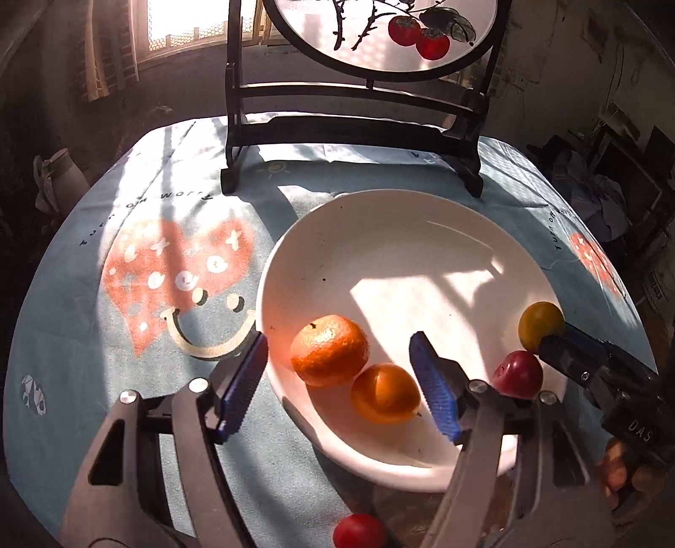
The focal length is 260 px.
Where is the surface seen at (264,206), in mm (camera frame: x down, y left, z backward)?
(-61, 73, -246)

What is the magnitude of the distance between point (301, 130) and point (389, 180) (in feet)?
0.438

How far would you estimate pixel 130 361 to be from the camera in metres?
0.134

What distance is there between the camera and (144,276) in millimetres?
177

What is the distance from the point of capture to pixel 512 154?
0.465 m

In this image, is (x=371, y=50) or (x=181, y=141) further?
(x=181, y=141)

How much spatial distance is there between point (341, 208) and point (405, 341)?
124 millimetres

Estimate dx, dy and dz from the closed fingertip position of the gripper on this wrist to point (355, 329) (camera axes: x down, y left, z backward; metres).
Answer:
(-0.003, -0.009, -0.001)

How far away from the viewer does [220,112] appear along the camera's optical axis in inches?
29.09

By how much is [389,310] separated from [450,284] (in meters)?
0.066

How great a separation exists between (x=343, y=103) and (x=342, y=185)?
2.250 ft

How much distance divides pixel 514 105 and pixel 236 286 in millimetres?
1289

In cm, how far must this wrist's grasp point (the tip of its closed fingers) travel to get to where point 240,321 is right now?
8.3

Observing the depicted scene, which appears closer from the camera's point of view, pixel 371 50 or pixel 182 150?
pixel 371 50

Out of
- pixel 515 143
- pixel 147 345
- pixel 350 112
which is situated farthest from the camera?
pixel 515 143

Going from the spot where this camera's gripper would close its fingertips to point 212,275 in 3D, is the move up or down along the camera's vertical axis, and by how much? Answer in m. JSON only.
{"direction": "up", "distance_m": 0.028}

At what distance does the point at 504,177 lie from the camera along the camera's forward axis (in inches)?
14.96

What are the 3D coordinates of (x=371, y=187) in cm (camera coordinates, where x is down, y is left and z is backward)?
(-9.7, -4.1, -30.1)

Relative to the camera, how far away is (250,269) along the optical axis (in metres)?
0.203

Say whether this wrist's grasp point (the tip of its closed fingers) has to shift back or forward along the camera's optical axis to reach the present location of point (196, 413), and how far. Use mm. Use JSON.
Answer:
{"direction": "back", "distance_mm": 73}

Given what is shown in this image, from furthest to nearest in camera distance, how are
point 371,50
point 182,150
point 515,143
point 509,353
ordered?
point 515,143
point 182,150
point 371,50
point 509,353

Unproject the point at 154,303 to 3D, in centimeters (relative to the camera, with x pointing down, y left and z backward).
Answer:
(2.9, 14.4, -16.6)

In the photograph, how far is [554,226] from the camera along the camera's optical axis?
30.5 cm

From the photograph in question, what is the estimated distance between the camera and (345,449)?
0.105m

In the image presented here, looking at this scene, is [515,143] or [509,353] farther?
[515,143]

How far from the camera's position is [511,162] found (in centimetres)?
43.5
